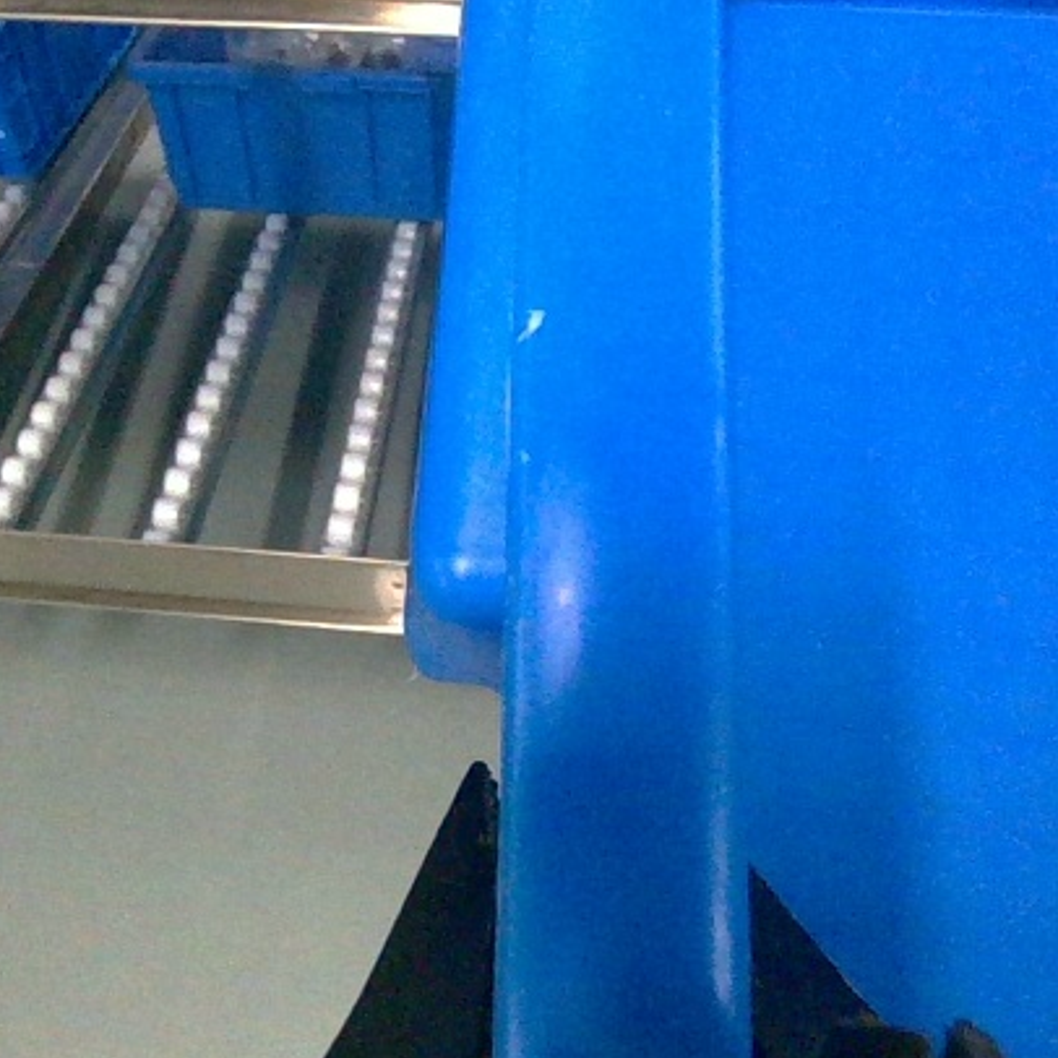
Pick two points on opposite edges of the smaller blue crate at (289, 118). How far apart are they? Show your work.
True size ≈ 16.1 cm
Endpoints: (283, 210), (293, 67)
Size in pixels = √((293 - 283)² + (210 - 67)²) = 143 px
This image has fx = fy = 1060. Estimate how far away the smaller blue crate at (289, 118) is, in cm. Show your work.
Depth = focal length · true size / size in pixels = 1060 · 16.1 / 143 = 119.3 cm
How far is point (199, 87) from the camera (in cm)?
112.0
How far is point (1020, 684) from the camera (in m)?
0.221
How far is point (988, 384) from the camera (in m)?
0.240
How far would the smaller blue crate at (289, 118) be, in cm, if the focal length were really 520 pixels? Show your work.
Depth = focal length · true size / size in pixels = 520 · 16.1 / 143 = 58.5 cm
